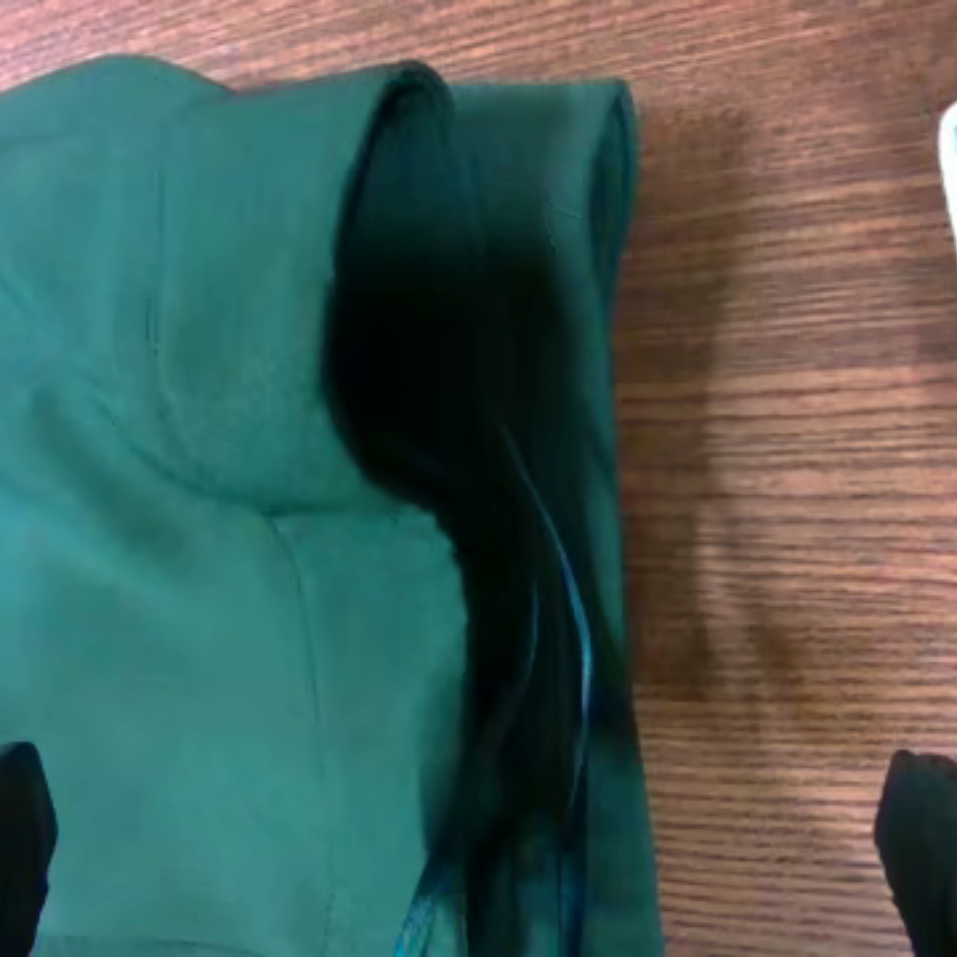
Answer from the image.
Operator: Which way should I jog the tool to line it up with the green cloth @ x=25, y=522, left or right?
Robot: left
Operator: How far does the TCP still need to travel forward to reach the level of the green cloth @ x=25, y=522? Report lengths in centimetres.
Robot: 8.7
